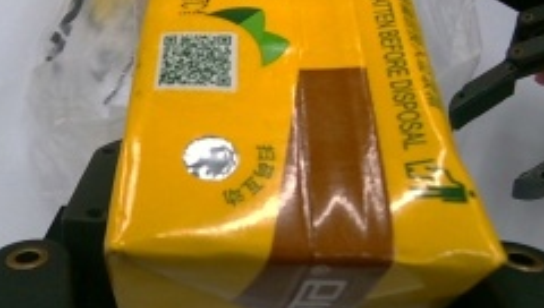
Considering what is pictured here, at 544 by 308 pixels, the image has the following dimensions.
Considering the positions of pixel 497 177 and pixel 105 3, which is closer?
pixel 105 3

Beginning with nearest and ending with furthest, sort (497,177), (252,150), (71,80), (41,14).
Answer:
(252,150), (71,80), (41,14), (497,177)

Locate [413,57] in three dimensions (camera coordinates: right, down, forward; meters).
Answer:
(0.021, -0.015, 0.081)

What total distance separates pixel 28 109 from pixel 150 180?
0.246 m

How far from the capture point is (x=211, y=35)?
0.249 feet

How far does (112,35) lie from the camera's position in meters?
0.308

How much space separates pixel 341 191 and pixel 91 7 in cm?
26.5

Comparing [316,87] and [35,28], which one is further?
[35,28]

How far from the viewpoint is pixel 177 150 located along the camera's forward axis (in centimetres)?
6.4

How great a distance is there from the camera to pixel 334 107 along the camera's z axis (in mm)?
73

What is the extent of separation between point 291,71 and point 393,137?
0.017 m

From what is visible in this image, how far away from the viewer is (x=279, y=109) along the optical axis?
0.071 m

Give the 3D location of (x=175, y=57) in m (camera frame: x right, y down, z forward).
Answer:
(-0.014, -0.014, 0.072)

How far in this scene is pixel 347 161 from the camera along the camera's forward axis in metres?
0.069

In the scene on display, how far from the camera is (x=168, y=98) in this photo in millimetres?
68

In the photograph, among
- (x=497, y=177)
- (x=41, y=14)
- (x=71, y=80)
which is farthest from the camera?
(x=497, y=177)

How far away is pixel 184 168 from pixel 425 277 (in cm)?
3.3

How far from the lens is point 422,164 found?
0.233ft

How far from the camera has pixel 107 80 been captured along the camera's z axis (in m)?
0.301

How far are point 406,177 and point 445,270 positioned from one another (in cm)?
1.3

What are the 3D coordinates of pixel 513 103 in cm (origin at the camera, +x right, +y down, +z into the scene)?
(18.3, -3.9, 41.6)

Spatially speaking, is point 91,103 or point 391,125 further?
point 91,103
